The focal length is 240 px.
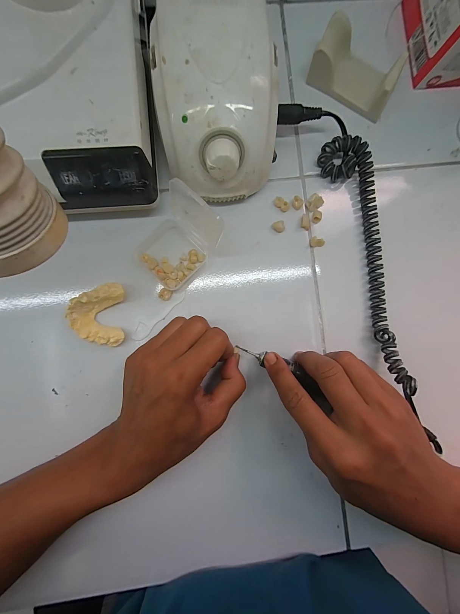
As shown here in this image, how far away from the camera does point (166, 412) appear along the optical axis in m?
0.175

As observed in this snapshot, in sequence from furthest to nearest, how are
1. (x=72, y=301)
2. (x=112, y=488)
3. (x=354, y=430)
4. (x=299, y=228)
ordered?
(x=299, y=228) > (x=72, y=301) > (x=112, y=488) > (x=354, y=430)

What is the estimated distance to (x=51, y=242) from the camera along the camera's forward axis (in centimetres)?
13.1

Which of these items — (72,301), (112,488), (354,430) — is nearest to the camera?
(354,430)

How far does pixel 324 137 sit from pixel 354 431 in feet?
0.931

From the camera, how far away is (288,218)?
0.255 m

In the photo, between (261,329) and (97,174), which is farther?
(261,329)

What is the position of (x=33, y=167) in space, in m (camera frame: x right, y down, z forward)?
(-0.145, -0.103, 0.174)

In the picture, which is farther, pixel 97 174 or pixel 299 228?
pixel 299 228

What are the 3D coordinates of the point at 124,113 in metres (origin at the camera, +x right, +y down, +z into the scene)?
(-0.081, -0.149, 0.182)

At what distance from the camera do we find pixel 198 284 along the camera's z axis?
0.814ft

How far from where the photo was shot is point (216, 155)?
185 millimetres

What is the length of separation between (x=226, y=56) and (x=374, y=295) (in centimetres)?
24.2

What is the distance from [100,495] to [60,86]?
311mm

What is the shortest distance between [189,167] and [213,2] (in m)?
0.107

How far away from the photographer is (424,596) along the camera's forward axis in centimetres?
105.5

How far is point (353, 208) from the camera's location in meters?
0.270

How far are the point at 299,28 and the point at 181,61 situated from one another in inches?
7.53

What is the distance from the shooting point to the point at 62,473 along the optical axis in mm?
194

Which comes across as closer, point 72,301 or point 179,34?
point 179,34

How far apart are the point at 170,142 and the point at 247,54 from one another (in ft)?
0.269

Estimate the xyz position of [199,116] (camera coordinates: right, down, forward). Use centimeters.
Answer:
(-2.3, -14.6, 18.1)

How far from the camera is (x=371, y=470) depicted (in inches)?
6.11
